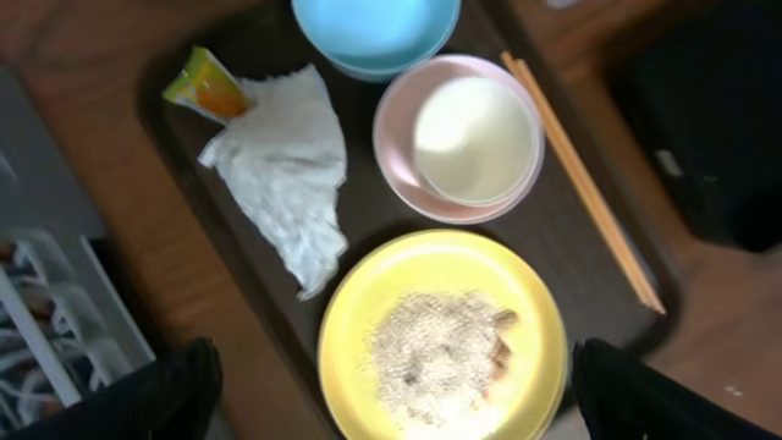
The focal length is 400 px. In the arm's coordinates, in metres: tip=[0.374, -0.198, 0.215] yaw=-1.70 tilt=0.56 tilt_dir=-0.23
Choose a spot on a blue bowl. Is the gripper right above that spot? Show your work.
Blue bowl: at (375, 36)
Where the gripper would land: (373, 290)
Gap right in the image ≈ -0.003 m
Gap up in the image ≈ 0.194 m
Image right, in the arm's axes = (cos(yaw), sin(yaw)) = (cos(-1.70), sin(-1.70)) = (-0.129, -0.992)
Image up, in the arm's axes = (-sin(yaw), cos(yaw)) = (0.992, -0.129)
Move = gap right * image right + gap up * image up = -0.003 * (-0.129, -0.992) + 0.194 * (0.992, -0.129) = (0.193, -0.022) m
New position = tip + move = (0.374, -0.198) + (0.193, -0.022) = (0.567, -0.220) m
Length of the move = sqrt(0.193^2 + (-0.022)^2) = 0.194 m
Lined up (within 0.02 m)? 0.194 >= 0.02, so no
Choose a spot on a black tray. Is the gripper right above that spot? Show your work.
Black tray: at (257, 42)
Where the gripper would land: (373, 290)
Gap right in the image ≈ -0.098 m
Gap up in the image ≈ 0.198 m
Image right, in the arm's axes = (cos(yaw), sin(yaw)) = (cos(-1.70), sin(-1.70)) = (-0.129, -0.992)
Image up, in the arm's axes = (-sin(yaw), cos(yaw)) = (0.992, -0.129)
Move = gap right * image right + gap up * image up = -0.098 * (-0.129, -0.992) + 0.198 * (0.992, -0.129) = (0.209, 0.072) m
New position = tip + move = (0.374, -0.198) + (0.209, 0.072) = (0.583, -0.126) m
Length of the move = sqrt(0.209^2 + 0.072^2) = 0.221 m
Lined up (within 0.02 m)? 0.221 >= 0.02, so no
